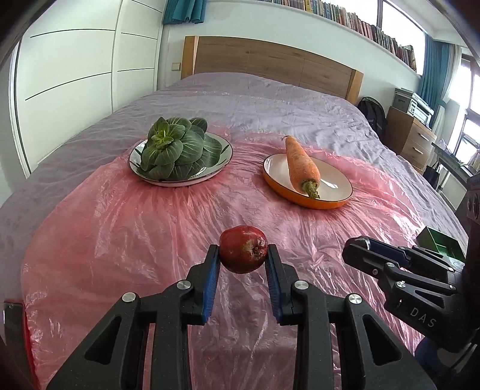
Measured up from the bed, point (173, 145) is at 5 cm.
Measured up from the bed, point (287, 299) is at 9 cm.
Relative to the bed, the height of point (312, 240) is 0 cm.
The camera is 16 cm above the bed.
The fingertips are 5 cm off the bed.
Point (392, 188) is 3 cm above the bed.
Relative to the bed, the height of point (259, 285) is 0 cm.
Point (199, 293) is 8 cm above the bed.
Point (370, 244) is 6 cm above the bed.
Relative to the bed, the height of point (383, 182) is 3 cm.
